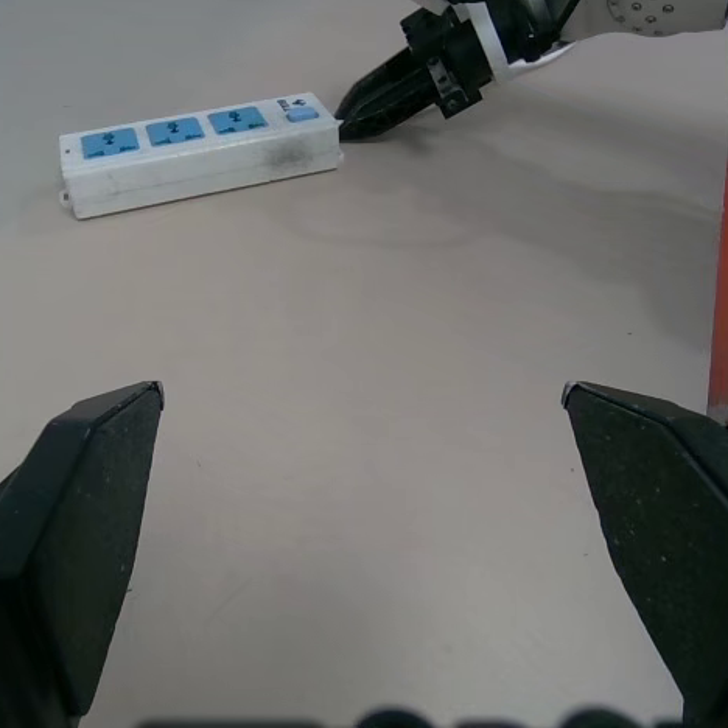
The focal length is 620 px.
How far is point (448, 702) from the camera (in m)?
0.185
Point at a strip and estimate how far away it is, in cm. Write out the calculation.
Position in the image: (201, 145)
Opposite edges: (62, 179), (338, 129)
Apparent size = √((338 − 62)² + (179 − 129)²) = 280 px
Actual size ≈ 16.8 cm
Depth = focal length × actual size / apparent size = 620 × 16.8 / 280 = 37.2 cm
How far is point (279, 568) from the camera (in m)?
0.213
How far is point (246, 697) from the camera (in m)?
0.184
